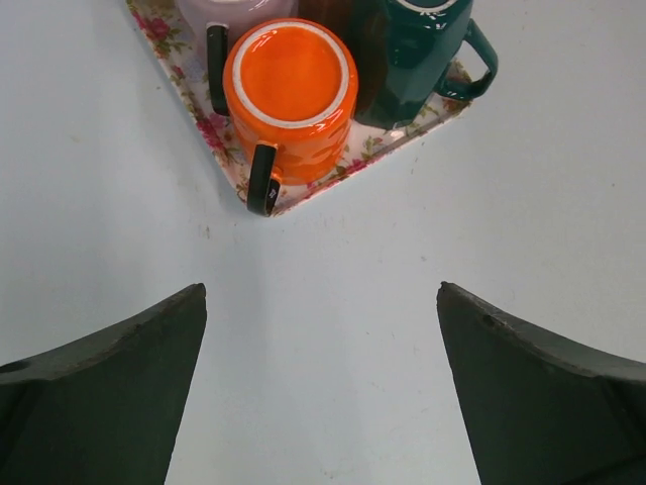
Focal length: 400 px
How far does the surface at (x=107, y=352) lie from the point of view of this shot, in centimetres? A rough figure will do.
9 cm
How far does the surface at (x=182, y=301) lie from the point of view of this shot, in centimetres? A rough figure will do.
13 cm
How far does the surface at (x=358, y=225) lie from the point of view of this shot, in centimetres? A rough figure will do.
32 cm
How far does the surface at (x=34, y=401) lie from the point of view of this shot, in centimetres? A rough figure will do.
7 cm
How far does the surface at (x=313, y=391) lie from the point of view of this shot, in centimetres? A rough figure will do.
30 cm
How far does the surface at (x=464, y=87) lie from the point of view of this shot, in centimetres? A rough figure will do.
31 cm
